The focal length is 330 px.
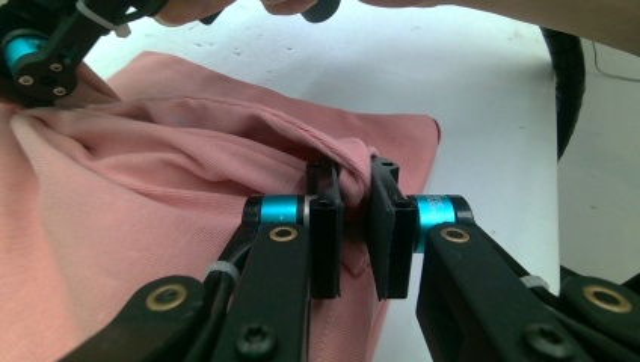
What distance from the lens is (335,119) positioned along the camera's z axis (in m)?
0.168

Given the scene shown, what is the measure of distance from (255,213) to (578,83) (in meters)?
0.264

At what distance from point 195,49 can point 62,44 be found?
12.0 centimetres

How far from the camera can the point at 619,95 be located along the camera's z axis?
1277 millimetres

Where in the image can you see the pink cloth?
(136, 227)

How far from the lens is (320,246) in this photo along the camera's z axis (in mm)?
81

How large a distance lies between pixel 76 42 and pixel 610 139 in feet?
4.876

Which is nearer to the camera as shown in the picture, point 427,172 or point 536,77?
point 427,172

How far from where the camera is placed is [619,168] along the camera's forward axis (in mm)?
1044

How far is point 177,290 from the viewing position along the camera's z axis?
58 millimetres

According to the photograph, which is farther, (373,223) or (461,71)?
(461,71)

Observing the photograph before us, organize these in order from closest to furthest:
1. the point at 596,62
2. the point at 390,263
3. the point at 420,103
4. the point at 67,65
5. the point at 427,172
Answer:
the point at 390,263, the point at 67,65, the point at 427,172, the point at 420,103, the point at 596,62

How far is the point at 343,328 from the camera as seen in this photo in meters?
0.095

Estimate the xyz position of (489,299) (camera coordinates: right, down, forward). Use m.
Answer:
(0.028, 0.019, 0.053)

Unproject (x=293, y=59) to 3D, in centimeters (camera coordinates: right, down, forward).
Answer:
(-1.7, -7.9, 21.3)

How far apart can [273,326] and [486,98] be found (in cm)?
19.9

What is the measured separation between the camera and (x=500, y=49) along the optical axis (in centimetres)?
23.3

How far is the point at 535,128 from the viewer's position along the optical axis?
7.32 inches
